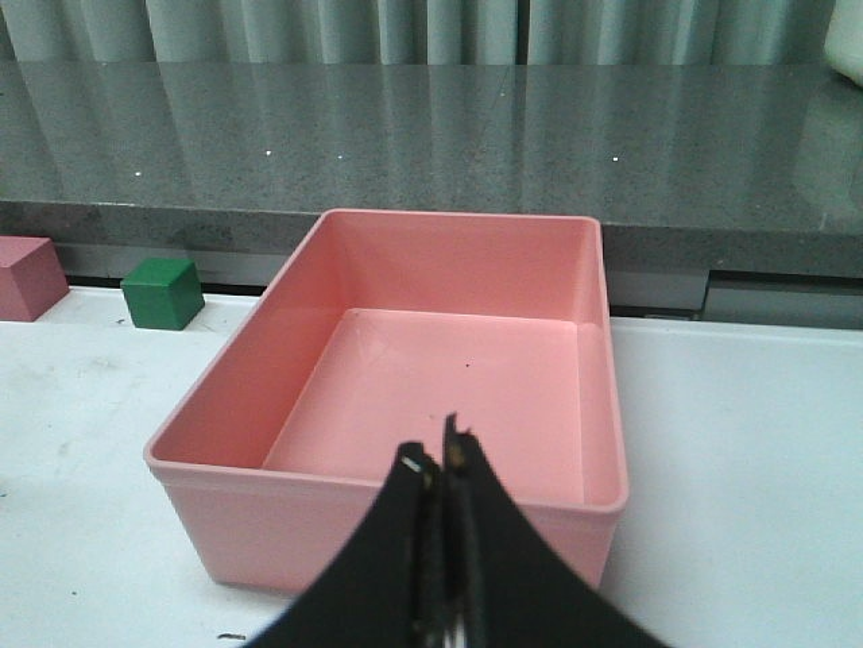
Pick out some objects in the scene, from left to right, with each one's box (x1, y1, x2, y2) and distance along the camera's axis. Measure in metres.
- green block: [121, 258, 204, 331]; 0.599 m
- pink plastic bin: [146, 209, 628, 591]; 0.602 m
- white container: [825, 0, 863, 86]; 0.899 m

